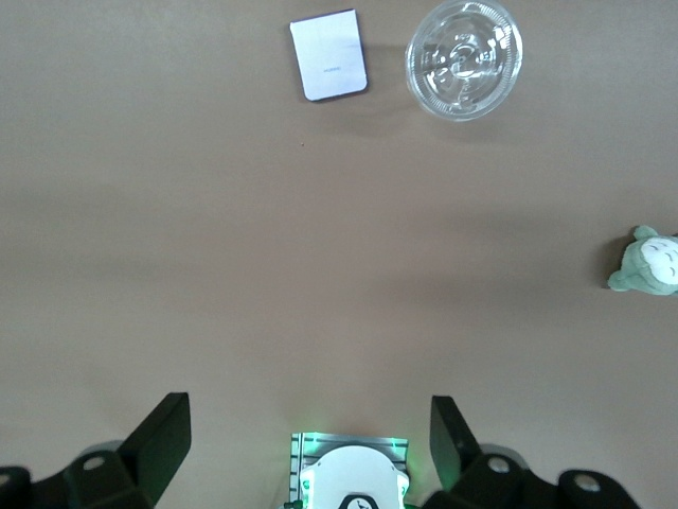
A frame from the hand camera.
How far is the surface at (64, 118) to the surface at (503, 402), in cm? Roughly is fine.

75 centimetres

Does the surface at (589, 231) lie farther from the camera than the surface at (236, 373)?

no

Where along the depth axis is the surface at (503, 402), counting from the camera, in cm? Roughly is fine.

66 centimetres

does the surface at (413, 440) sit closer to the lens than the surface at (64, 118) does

no

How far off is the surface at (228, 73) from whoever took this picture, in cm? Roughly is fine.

49 centimetres

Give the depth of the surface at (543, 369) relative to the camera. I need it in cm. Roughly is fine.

63 centimetres

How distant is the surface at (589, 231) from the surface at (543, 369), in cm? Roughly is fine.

23 centimetres

